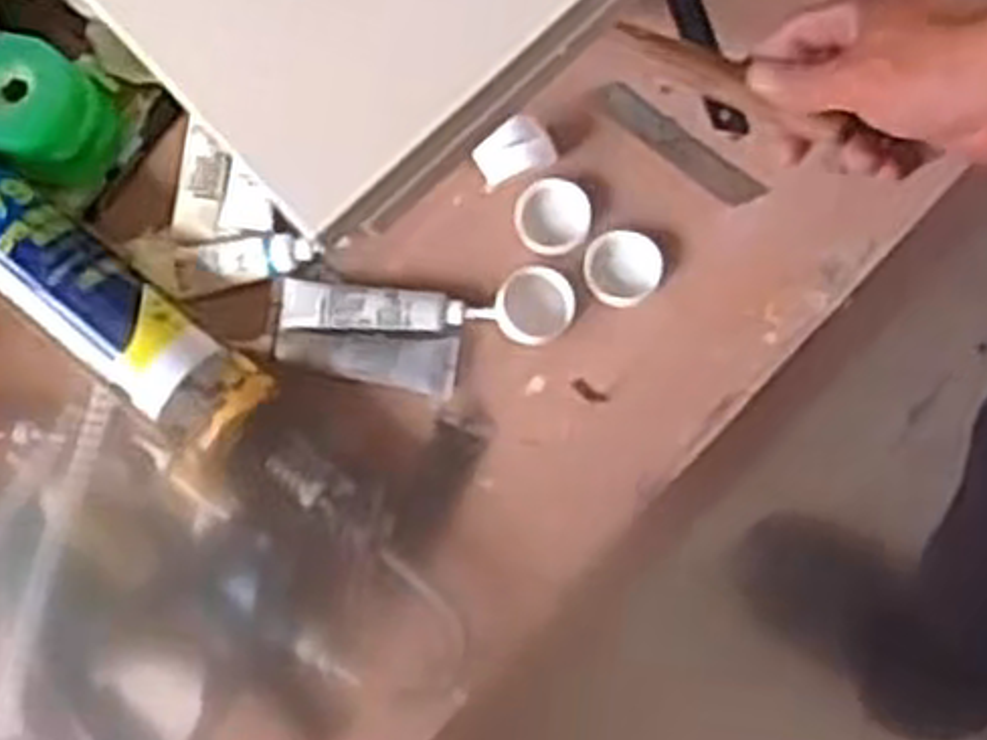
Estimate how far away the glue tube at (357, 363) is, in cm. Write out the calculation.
Endpoints: (276, 360), (461, 365)
Physical size ~ 9.1 cm
Size in pixels = sqrt((461 - 276)**2 + (365 - 360)**2) = 185 px
Focal length ~ 1530 px
Distance from the camera = focal length * physical size / size in pixels = 1530 * 9.1 / 185 = 75.3 cm
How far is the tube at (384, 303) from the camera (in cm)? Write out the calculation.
Endpoints: (277, 297), (490, 318)
Physical size ~ 10.6 cm
Size in pixels = sqrt((490 - 277)**2 + (318 - 297)**2) = 214 px
Distance from the camera = focal length * physical size / size in pixels = 1530 * 10.6 / 214 = 75.8 cm
